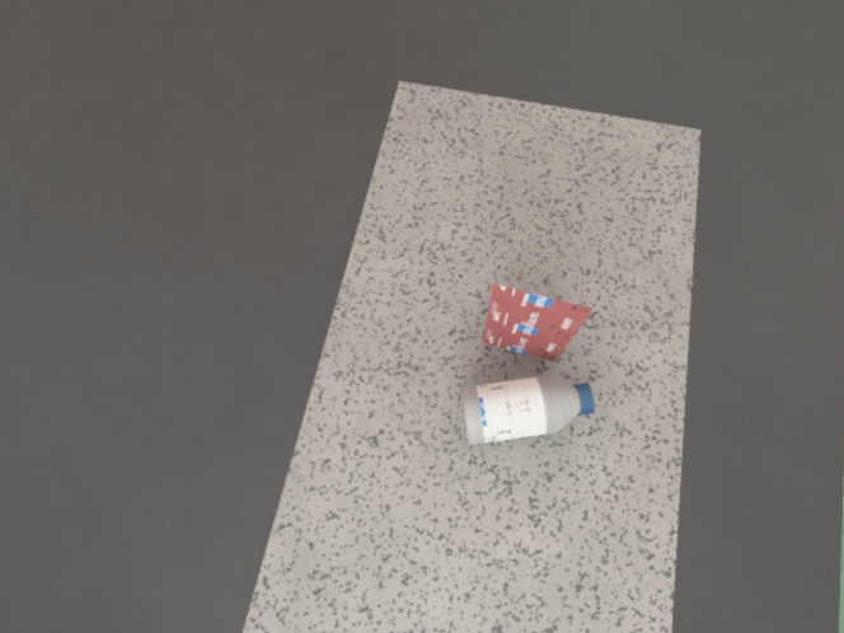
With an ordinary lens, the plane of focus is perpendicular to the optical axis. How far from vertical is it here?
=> Around 72°
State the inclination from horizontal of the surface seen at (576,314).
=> Around 90°
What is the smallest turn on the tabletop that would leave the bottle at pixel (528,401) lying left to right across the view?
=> Around 7°
